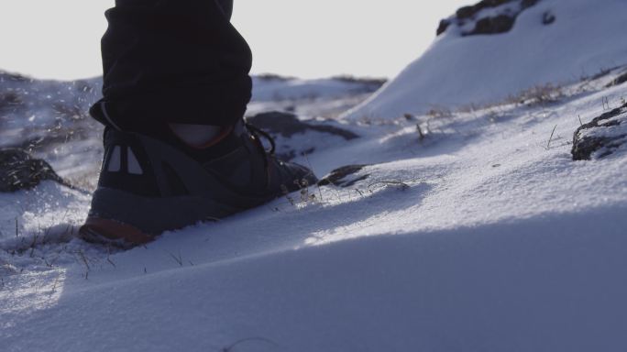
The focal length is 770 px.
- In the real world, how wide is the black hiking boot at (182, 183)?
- Close to 0.10 m.
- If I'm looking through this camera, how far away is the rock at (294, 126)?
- The depth is 2.05 m.
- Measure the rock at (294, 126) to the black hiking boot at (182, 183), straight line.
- Just about 1.14 m.
